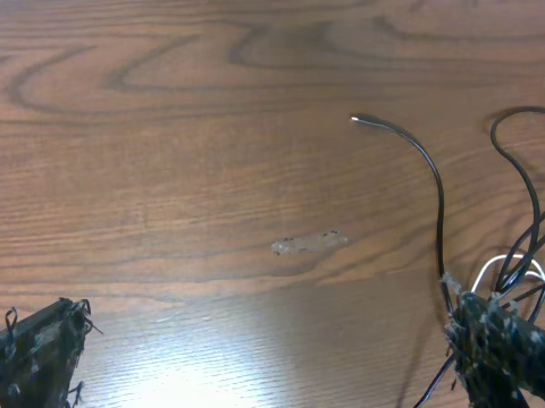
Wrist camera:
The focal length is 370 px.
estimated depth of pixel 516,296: 409 mm.
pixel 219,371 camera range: 380 mm.
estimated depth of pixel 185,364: 378 mm.
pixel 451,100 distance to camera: 422 mm.
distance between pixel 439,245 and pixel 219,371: 270 mm.
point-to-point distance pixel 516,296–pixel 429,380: 132 mm.
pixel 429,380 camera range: 397 mm.
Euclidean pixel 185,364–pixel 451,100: 410 mm.
